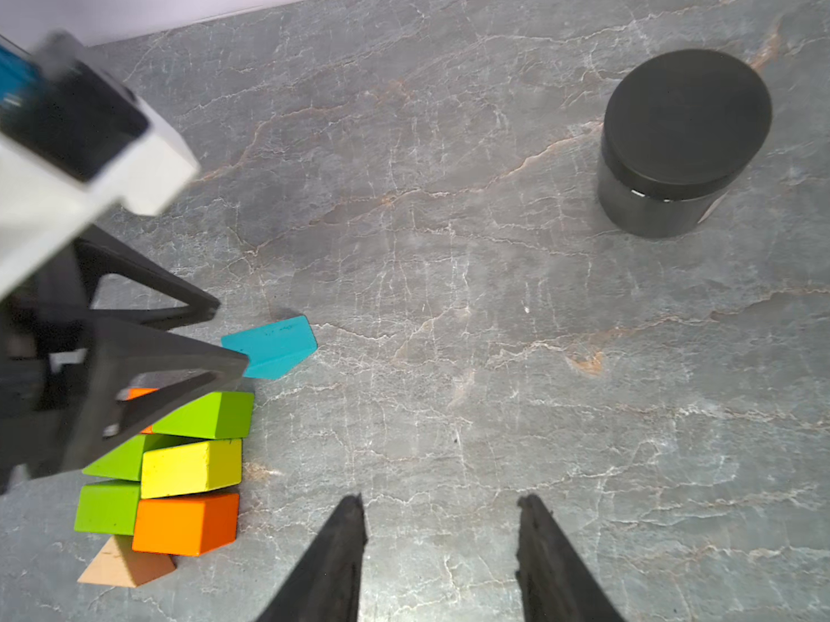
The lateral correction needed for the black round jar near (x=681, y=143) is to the right.
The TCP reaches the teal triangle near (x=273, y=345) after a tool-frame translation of 10 cm to the left, 3 cm down and 13 cm forward.
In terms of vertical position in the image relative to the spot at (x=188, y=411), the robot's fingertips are further down.
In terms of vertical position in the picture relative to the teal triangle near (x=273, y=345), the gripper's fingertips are further down.
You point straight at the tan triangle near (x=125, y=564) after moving 21 cm to the left and 17 cm down.
